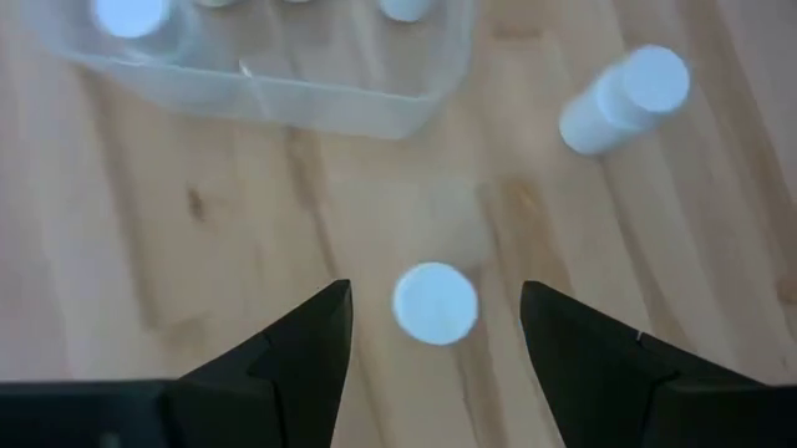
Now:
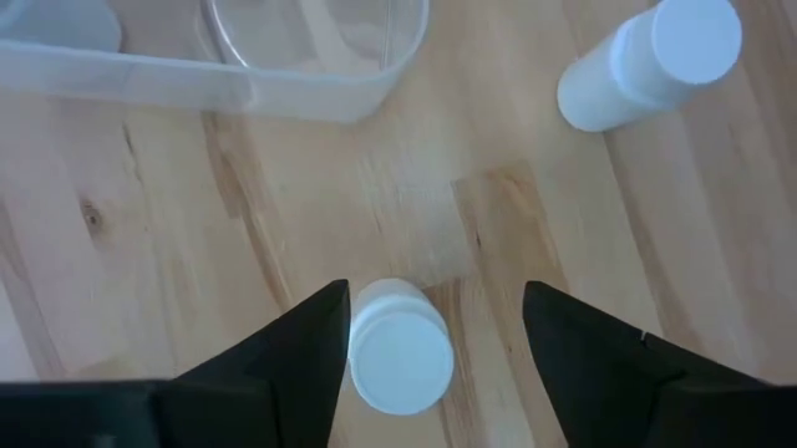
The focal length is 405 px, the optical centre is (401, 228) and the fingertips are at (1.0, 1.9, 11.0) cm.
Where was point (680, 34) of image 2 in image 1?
[646, 77]
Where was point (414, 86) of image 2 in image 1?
[449, 114]
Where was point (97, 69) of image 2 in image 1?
[212, 85]
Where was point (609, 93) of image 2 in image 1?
[598, 121]
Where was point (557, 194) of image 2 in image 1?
[560, 203]
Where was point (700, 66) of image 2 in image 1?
[659, 99]
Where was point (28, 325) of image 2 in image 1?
[140, 284]
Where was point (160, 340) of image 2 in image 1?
[239, 302]
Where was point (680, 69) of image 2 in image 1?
[647, 102]
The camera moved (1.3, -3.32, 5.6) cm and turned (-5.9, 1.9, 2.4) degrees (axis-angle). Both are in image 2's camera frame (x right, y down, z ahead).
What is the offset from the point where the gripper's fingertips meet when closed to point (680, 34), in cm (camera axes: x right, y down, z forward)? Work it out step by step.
Match in image 1: (646, 77)
Lens distortion: small
Corrected for the turn = (646, 77) rotated by (5.9, -1.9, -2.4) degrees = (631, 21)
Parallax in x = 631 − 680 = -49 px
Pixels from centre = 631 − 401 = 230 px
Depth = (focal length × move right − pixels from centre × move ahead) / parallax = (405 × 1.3 − 230 × 5.6) / (-49) = (526.5 − 1288) / (-49) = -761.5 / (-49) = 15.5 cm
Right of the camera ≈ 10.8 cm
Down from the camera ≈ -7.6 cm
From the fingertips = (right, down, depth) − fingertips = (10.8, -7.6, 15.5) − (1.0, 1.9, 11.0) = (9.8, -9.5, 4.5) cm
Between the fingers? no
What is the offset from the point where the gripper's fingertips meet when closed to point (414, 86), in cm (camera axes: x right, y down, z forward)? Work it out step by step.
Match in image 1: (449, 114)
Lens distortion: small
Corrected for the turn = (449, 114) rotated by (5.9, -1.9, -2.4) degrees = (431, 66)
Parallax in y = 66 − 86 = -20 px
Pixels from centre = 66 − 228 = -162 px
Depth = (focal length × move down − pixels from centre × move ahead) / parallax = (405 × (-3.32) − (-162) × 5.6) / (-20) = (-1344.6 − (-907.2)) / (-20) = -437.4 / (-20) = 21.9 cm
Right of the camera = (x − centre x) × depth / focal length = (414 − 401) × 21.9 / 405 = 0.7 cm
Down from the camera = (y − centre y) × depth / focal length = (86 − 228) × 21.9 / 405 = -7.7 cm
From the fingertips = (right, down, depth) − fingertips = (0.7, -7.7, 21.9) − (1.0, 1.9, 11.0) = (-0.3, -9.6, 10.9) cm
Between the fingers? no
